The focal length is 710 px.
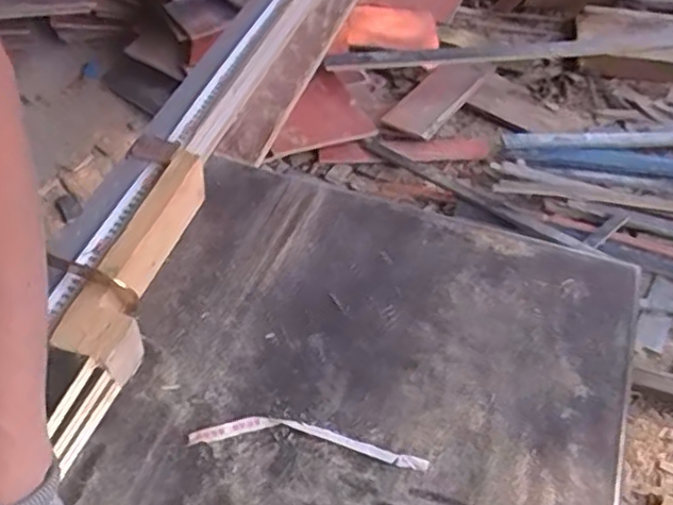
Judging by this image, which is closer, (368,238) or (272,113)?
(368,238)

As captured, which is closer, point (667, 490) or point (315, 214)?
point (667, 490)

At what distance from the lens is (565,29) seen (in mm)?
2368

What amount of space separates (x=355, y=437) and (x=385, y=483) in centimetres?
5.0

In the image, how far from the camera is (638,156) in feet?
6.42

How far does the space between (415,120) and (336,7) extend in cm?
107.0

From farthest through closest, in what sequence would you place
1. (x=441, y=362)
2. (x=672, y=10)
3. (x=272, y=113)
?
(x=672, y=10) > (x=272, y=113) > (x=441, y=362)

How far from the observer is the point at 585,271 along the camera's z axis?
78.7cm

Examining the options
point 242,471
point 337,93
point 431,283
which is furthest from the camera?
point 337,93

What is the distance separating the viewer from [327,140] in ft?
6.27

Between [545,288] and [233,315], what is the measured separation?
0.33 meters

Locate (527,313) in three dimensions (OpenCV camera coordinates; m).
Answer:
(0.196, 0.065, 0.751)

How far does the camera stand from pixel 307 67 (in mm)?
1048

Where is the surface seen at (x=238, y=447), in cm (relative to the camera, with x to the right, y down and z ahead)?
(-8.9, 17.6, 62.1)

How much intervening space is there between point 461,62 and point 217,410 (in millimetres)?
1786

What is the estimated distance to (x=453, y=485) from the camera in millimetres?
613

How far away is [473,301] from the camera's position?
0.75m

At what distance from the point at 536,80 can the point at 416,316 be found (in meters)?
1.67

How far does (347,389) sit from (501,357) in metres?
0.16

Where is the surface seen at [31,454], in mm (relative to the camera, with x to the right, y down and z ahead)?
(-195, 129, 429)

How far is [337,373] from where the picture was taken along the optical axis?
685mm

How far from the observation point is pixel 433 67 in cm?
220.8
